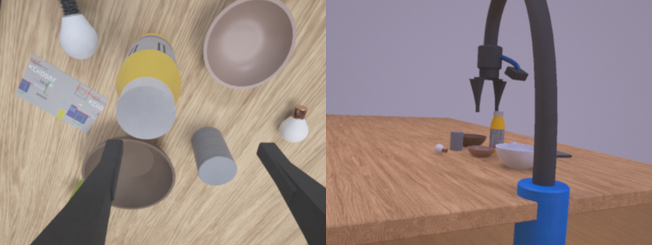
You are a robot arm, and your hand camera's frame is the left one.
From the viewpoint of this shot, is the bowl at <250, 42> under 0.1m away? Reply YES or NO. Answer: NO
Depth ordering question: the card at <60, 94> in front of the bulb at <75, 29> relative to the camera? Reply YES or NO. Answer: NO
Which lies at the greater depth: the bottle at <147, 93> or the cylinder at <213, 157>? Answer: the cylinder
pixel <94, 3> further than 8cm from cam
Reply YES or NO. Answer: YES
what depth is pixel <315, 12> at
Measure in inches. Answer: 7.9in
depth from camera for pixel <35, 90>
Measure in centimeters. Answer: 23.1cm
